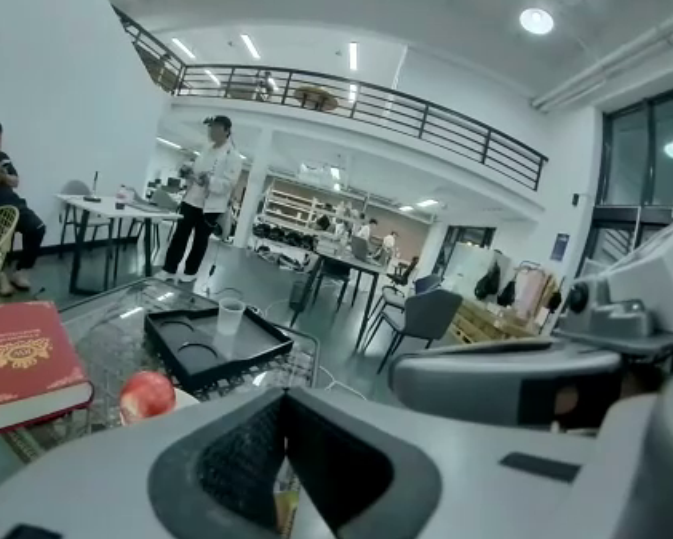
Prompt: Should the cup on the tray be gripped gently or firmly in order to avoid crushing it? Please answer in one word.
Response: Gently

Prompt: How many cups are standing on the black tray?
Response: There is one cup on the black tray.

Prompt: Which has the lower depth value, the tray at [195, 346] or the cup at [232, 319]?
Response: The tray

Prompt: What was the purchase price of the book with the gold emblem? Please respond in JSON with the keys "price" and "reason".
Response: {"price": null, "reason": "The purchase price cannot be determined from the photo."}

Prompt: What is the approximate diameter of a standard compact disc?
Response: About 12 centimetres

